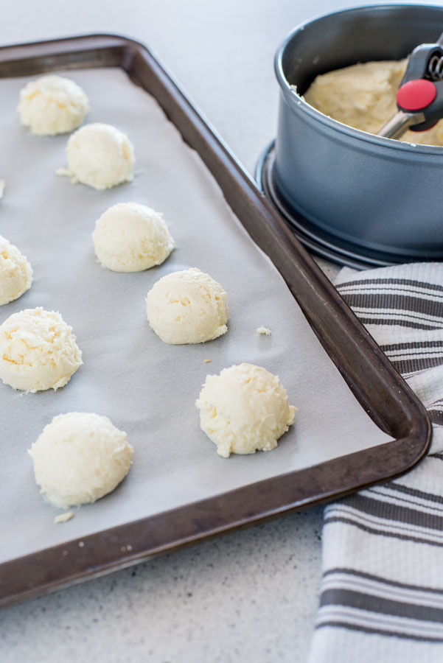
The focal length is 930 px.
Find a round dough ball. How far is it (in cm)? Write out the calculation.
Position in the image: (79, 458)
Opposite edges: (36, 482), (125, 433)
Apparent size = √((125 − 36)² + (482 − 433)²) = 102 px
Real size ≈ 4.1 cm
Depth = focal length × real size / apparent size = 930 × 4.1 / 102 = 37.4 cm
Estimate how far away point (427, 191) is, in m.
0.424
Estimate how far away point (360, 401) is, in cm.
40.7
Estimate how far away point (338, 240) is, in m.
0.475
